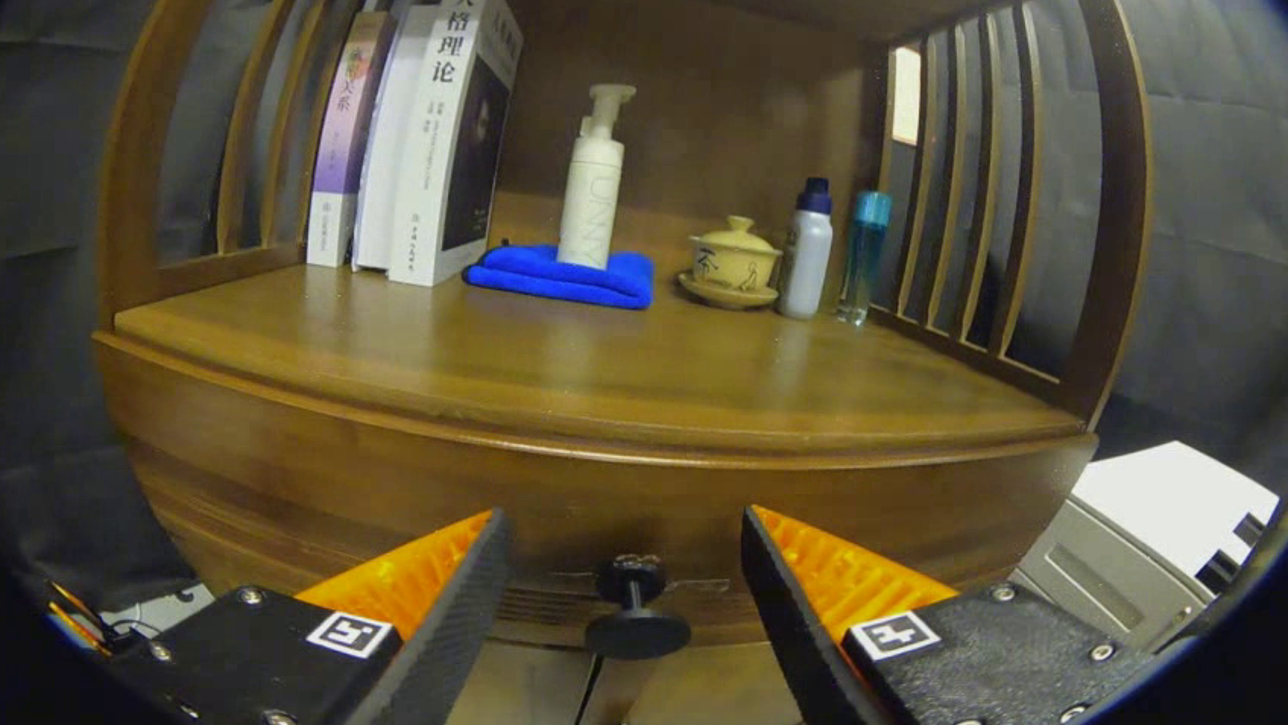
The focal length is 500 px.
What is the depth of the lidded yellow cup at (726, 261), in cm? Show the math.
True size: about 7.6 cm
Opposite edges: (693, 245), (774, 284)
Size in pixels = sqrt((774 - 693)^2 + (284 - 245)^2) = 90 px
Depth = focal length * true size / size in pixels = 500 * 7.6 / 90 = 42.2 cm
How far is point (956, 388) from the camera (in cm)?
25.4
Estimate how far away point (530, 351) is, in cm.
22.9
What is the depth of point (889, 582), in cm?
8.6
